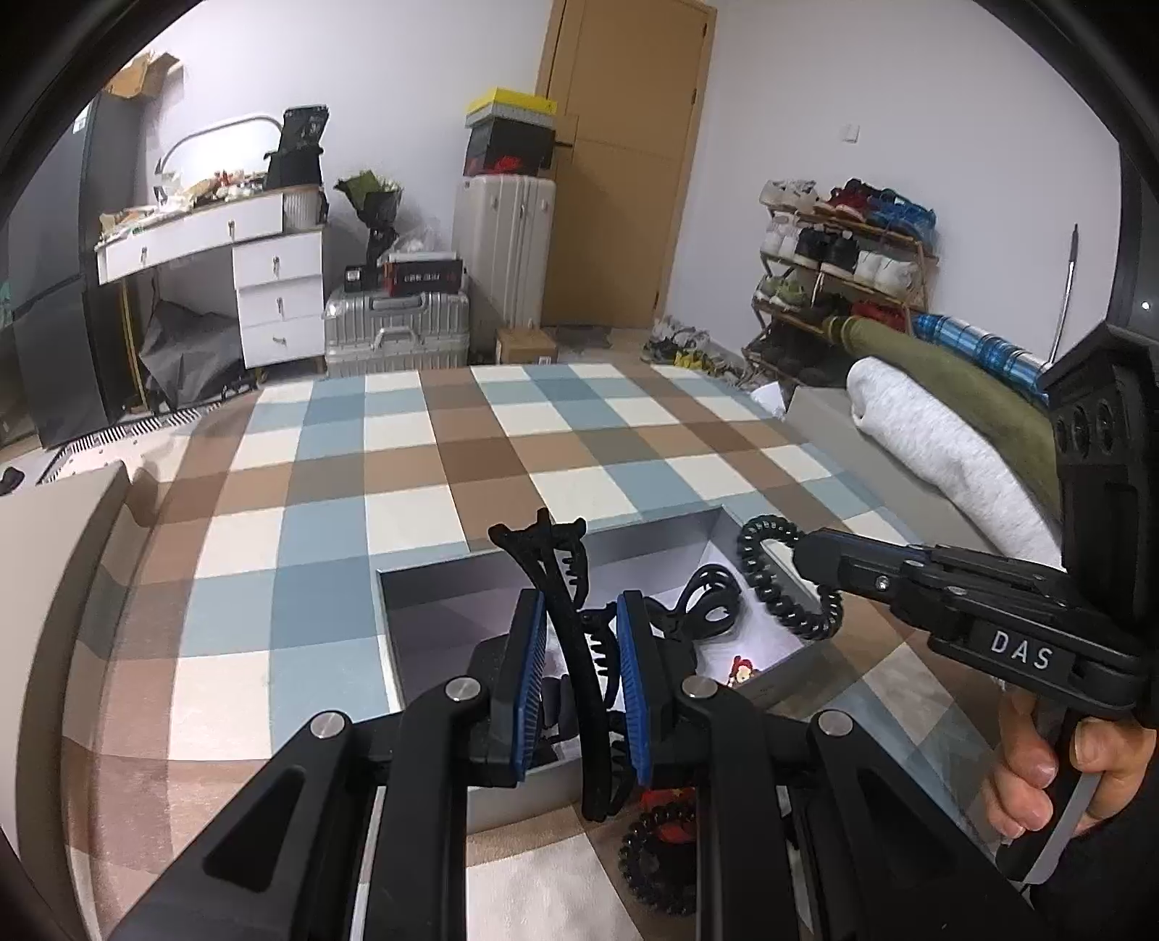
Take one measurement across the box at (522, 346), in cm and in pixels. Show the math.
Real size: about 20.3 cm
Edges: (495, 346), (556, 346)
Size in pixels = 556 - 495 = 61 px
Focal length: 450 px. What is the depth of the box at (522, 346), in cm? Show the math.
Depth = focal length * real size / size in pixels = 450 * 20.3 / 61 = 149.8 cm
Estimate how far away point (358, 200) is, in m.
1.262
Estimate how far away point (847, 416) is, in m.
0.442
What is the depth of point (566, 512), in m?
0.316
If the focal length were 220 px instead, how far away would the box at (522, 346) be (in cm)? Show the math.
Depth = focal length * real size / size in pixels = 220 * 20.3 / 61 = 73.2 cm
